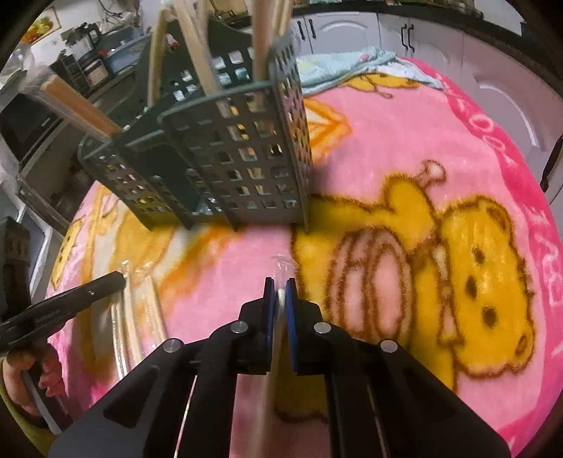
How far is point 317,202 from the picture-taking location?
0.167m

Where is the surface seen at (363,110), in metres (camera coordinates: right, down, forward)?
(0.104, -0.150, 0.224)

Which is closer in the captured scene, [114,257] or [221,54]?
[221,54]

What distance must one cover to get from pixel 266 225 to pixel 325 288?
66 mm

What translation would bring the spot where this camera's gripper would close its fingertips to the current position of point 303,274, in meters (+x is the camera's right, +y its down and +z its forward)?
(0.015, -0.009, 0.011)

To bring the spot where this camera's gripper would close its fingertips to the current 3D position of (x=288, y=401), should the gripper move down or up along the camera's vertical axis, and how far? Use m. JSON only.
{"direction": "down", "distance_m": 0.063}

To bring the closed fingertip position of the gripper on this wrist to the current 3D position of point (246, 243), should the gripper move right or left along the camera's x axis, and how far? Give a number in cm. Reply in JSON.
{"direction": "left", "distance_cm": 2.6}

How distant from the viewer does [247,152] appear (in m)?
0.109

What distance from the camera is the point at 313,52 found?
0.916 meters

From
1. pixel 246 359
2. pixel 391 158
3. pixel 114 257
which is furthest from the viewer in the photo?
pixel 114 257

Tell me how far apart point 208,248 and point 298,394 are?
0.418ft

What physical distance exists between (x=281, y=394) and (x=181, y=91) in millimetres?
230

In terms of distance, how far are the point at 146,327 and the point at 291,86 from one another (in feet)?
0.665

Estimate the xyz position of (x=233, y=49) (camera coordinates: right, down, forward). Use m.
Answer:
(-0.032, -0.126, 0.108)

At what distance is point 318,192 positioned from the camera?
17.2cm

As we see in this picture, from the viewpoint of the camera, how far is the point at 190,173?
0.415 feet

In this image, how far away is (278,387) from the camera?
0.341ft

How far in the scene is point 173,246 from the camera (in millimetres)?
182

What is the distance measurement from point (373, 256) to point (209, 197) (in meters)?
0.121

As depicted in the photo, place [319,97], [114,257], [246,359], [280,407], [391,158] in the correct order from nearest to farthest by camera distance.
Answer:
[246,359] → [280,407] → [391,158] → [114,257] → [319,97]

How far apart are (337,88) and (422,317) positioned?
0.320 meters

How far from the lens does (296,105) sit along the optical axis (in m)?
0.112

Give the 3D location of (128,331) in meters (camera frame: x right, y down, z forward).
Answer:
(-0.134, 0.089, 0.143)

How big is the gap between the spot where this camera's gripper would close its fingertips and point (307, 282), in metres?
0.019

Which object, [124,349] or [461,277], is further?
[124,349]

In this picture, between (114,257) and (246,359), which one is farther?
(114,257)

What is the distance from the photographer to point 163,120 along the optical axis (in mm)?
88
